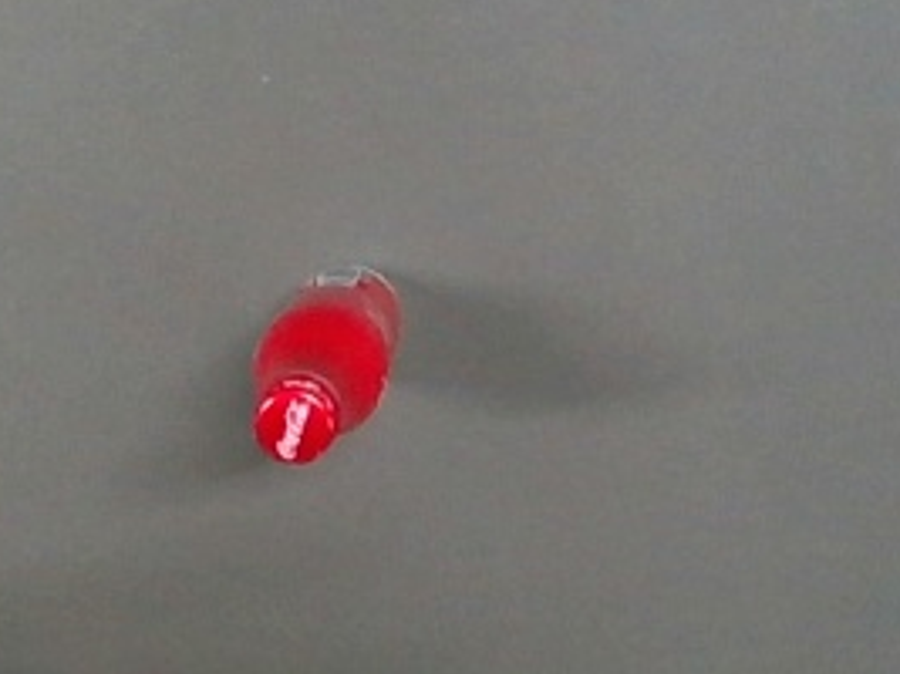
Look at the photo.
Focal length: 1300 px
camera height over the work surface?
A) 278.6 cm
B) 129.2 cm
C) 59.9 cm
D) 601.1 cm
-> C
